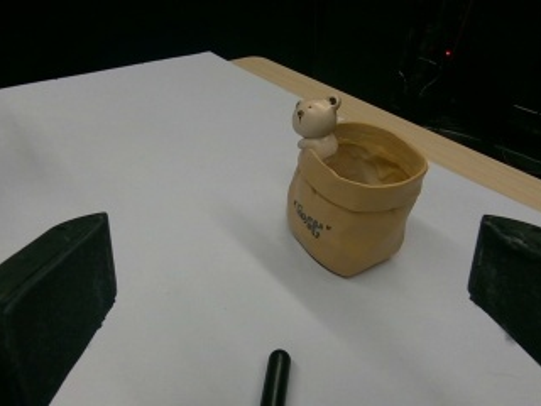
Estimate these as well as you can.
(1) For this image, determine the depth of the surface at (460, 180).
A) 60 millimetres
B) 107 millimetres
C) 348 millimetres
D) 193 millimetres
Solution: C
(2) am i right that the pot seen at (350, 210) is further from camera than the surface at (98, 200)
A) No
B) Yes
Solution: A
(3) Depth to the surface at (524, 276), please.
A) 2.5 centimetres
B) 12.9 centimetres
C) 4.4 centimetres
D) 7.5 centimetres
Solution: D
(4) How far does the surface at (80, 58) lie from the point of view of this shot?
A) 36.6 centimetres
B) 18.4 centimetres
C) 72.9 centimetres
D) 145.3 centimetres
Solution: C
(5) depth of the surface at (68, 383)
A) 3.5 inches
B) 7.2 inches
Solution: B
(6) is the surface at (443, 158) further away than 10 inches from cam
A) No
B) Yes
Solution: B
